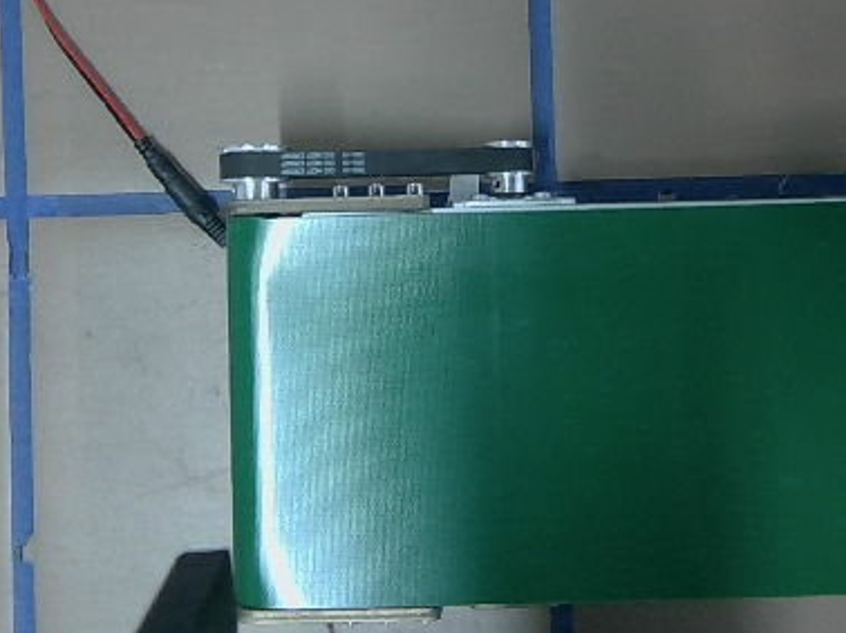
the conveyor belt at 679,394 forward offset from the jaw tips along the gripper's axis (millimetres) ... 229
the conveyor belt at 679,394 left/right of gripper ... right
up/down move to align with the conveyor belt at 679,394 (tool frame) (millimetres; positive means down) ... 43
